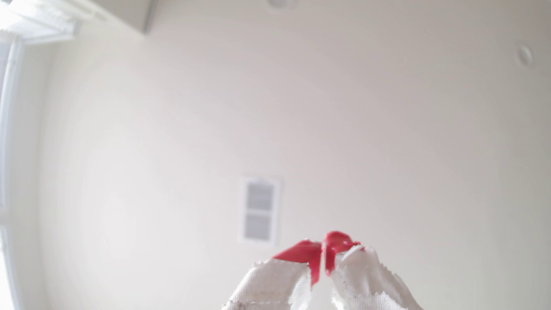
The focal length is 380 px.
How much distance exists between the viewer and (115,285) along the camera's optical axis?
1.385 meters

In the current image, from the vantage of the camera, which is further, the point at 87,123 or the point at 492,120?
the point at 87,123

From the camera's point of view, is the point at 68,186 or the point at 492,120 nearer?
the point at 492,120

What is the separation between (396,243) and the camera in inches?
49.70

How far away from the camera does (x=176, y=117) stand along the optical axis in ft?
4.480

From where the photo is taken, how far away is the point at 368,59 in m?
1.295

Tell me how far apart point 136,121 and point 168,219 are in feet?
1.330

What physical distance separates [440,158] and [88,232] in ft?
4.785

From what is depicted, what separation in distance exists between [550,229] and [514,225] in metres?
0.240

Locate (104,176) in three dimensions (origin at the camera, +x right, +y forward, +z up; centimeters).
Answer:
(-70.9, 139.4, -8.3)

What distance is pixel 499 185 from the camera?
121.7 cm

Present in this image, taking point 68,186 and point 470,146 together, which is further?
point 68,186

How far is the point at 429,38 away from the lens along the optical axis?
1270mm

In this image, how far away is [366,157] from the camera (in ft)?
4.219

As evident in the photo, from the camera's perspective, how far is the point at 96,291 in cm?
139.9

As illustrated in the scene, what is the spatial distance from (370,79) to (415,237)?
0.599 metres

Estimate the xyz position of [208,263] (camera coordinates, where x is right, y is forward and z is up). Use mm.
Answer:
(-255, 1336, -404)

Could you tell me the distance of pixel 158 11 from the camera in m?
1.389

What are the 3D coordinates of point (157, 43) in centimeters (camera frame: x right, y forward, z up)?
(-48.2, 138.4, 45.7)

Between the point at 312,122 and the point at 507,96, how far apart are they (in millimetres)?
815

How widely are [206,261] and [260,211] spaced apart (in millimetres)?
286
